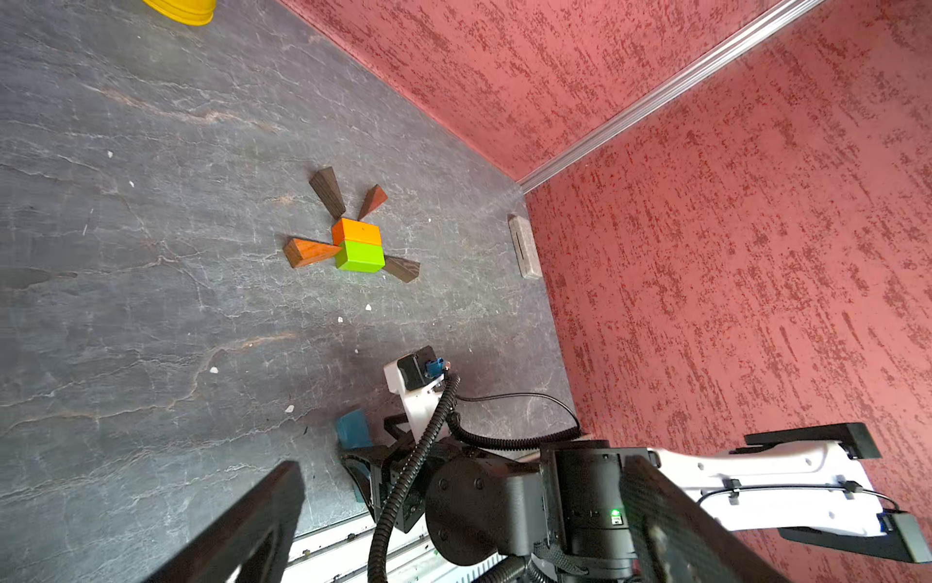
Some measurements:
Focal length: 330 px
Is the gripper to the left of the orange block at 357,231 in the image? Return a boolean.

False

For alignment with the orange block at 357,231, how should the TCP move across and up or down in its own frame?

Left by 147 mm, down by 52 mm

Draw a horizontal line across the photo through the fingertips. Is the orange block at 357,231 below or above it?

Above

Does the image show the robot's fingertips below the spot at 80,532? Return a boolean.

False

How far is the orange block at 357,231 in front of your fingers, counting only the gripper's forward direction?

381 mm

